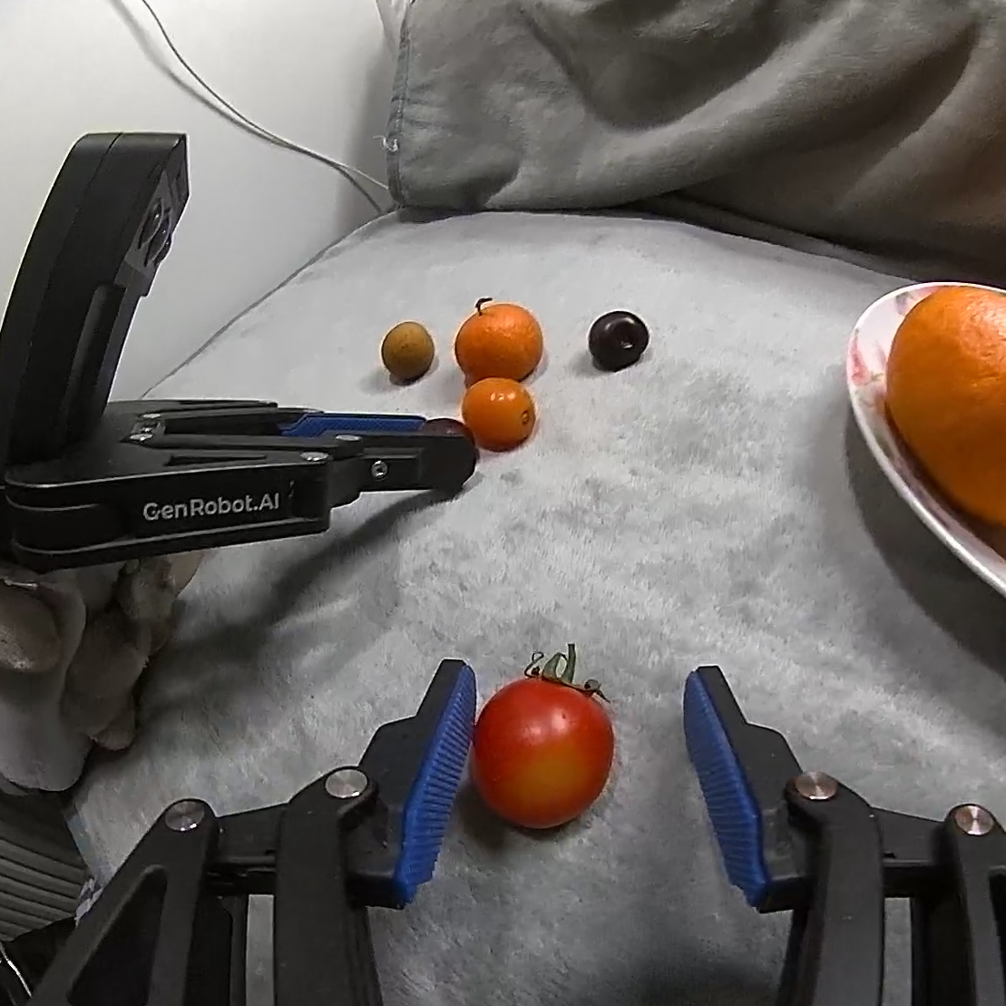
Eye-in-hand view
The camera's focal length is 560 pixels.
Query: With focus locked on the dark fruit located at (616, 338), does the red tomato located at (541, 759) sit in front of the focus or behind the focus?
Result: In front of the focus.
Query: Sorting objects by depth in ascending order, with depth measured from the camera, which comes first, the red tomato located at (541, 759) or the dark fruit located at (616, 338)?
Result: The red tomato.
